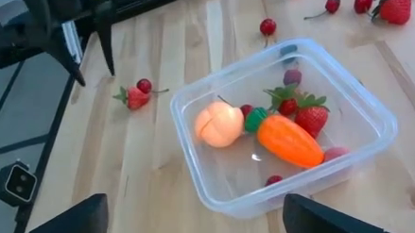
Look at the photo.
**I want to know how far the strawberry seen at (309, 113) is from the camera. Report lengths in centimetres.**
I'd say 31.7 cm.

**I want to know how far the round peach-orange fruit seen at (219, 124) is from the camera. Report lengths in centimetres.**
I'd say 33.6 cm.

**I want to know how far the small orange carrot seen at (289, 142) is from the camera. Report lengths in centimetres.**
I'd say 29.9 cm.

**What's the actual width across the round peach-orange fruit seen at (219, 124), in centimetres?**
It's about 5.5 cm across.

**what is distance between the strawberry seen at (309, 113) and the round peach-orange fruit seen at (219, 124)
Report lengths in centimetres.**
Around 9.3 cm.

